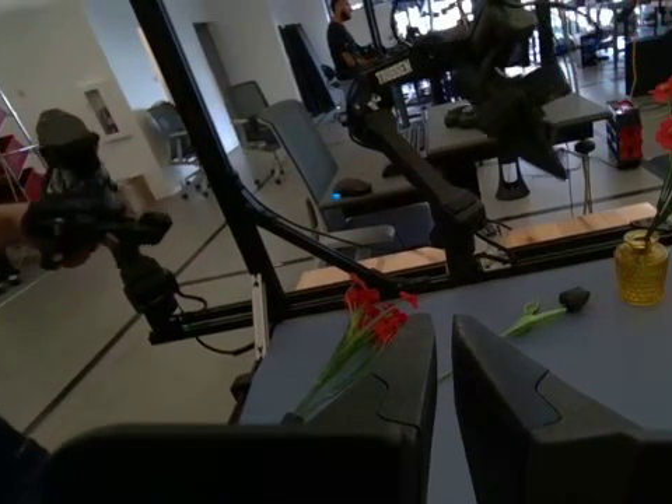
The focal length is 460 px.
the gold vase camera depth (m) ... 0.646
the gold vase real-world length (m) ... 0.110
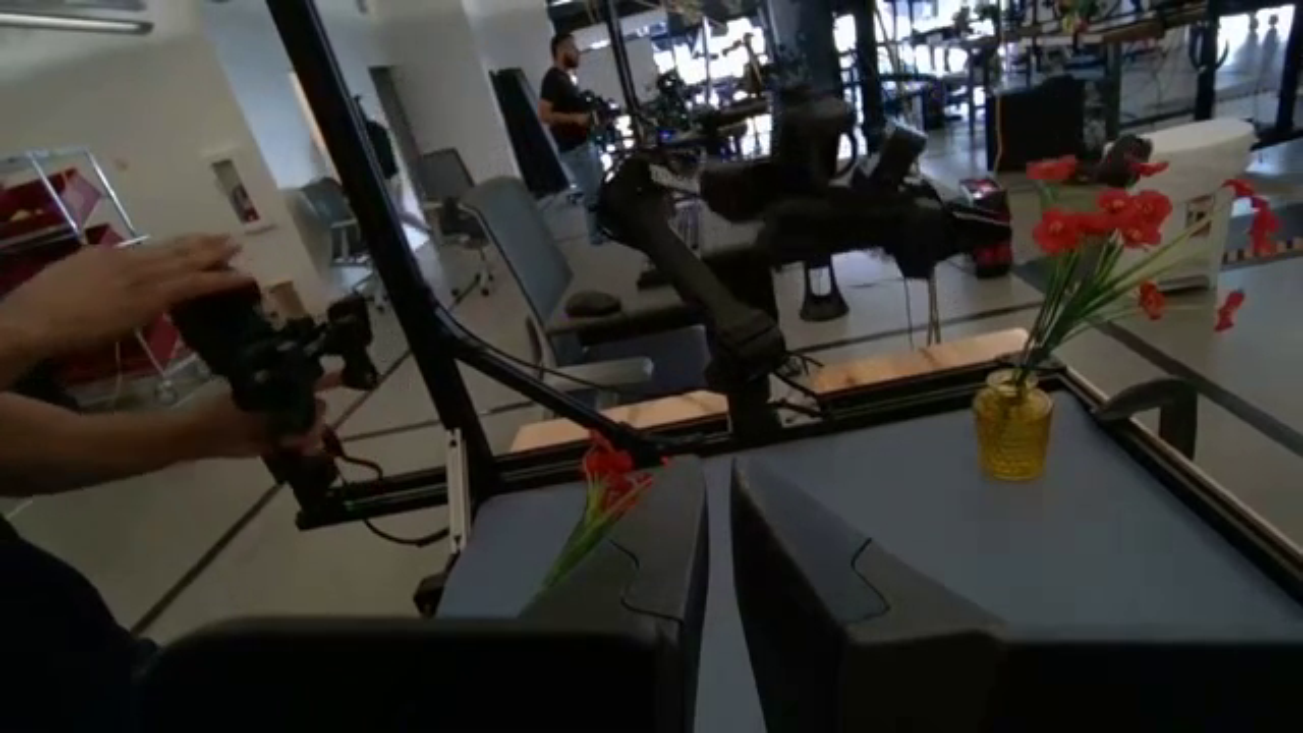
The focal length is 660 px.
the gold vase camera depth (m) ... 0.649
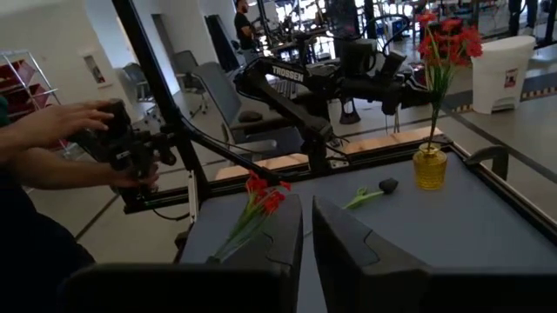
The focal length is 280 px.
the gold vase camera depth (m) ... 0.646
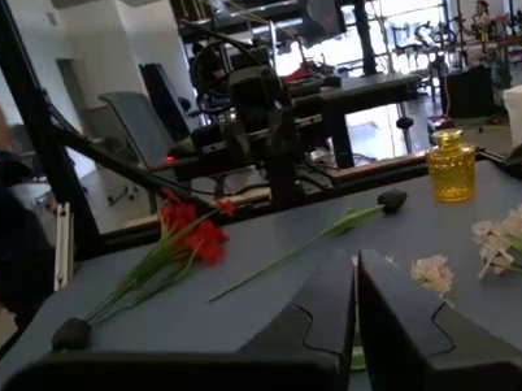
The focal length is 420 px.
the gold vase camera depth (m) ... 0.623
